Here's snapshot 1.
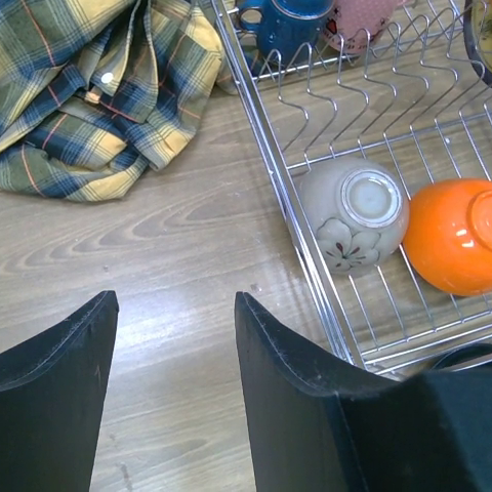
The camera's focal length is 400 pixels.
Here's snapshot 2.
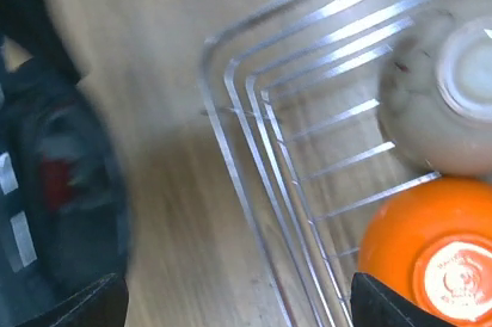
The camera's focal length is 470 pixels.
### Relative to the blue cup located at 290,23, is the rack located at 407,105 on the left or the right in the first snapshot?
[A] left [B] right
B

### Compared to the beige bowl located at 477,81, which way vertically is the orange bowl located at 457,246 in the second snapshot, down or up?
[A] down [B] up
A

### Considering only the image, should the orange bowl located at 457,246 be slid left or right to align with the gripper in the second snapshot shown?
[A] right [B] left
B

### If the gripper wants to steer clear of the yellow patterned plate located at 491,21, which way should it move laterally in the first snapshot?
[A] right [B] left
B

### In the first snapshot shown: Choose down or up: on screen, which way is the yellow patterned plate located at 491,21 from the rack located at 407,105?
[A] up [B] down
A

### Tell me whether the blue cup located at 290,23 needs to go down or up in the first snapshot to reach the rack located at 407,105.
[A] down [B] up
A

